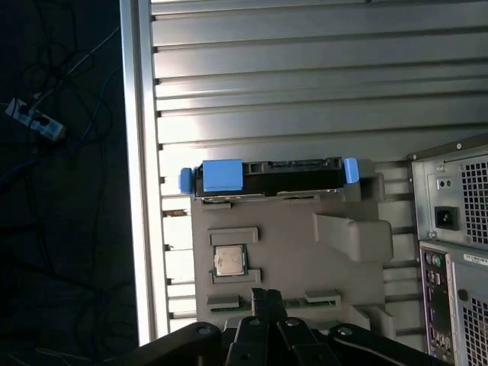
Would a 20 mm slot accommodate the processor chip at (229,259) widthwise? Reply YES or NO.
NO
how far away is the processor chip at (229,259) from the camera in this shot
339 mm
